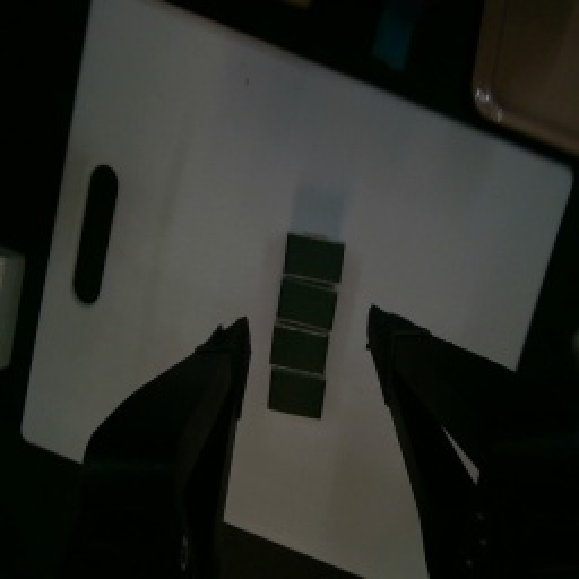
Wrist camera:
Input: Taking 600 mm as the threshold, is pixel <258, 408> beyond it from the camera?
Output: No.
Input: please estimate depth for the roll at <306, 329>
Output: About 259 mm.
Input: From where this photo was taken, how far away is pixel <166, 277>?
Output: About 263 mm.
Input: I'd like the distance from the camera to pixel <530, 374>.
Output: About 260 mm.
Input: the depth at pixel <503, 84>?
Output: About 245 mm.
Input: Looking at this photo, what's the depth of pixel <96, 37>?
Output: About 252 mm.
